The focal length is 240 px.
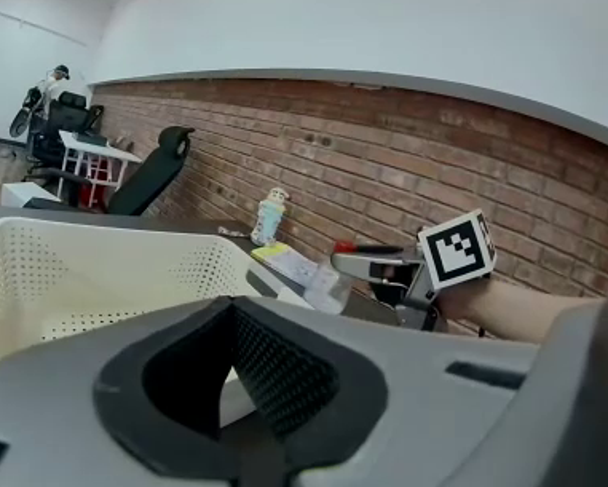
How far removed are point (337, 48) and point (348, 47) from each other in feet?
0.134

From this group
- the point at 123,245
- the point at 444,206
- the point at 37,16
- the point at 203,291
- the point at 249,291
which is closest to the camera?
the point at 123,245

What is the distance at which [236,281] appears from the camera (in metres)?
0.406

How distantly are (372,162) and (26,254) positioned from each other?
908 millimetres

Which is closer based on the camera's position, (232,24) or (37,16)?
(232,24)

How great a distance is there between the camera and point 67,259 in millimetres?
228

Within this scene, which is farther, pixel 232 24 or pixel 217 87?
pixel 217 87

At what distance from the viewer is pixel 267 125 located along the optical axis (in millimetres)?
983

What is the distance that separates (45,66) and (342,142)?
4.853 metres

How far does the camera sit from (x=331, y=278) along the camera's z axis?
0.361 meters

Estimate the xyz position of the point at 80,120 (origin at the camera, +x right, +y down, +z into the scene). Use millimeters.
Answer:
(-2647, -1386, 1818)

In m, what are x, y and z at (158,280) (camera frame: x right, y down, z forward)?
(-0.230, 0.071, 0.354)

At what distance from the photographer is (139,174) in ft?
3.501

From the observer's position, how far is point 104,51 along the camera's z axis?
1979mm

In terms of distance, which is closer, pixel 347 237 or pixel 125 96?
pixel 347 237

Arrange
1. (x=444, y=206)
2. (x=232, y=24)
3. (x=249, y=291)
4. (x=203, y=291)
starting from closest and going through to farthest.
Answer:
(x=249, y=291)
(x=203, y=291)
(x=444, y=206)
(x=232, y=24)

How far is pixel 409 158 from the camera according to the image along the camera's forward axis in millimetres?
760

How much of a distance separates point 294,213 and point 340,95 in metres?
0.492

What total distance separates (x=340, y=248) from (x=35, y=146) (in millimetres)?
3052

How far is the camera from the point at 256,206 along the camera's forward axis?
3.406ft

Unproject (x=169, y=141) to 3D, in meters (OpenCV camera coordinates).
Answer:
(-0.648, -0.492, 0.985)

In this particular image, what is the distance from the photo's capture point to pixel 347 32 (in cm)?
64.8

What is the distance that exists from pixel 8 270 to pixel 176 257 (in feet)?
0.817
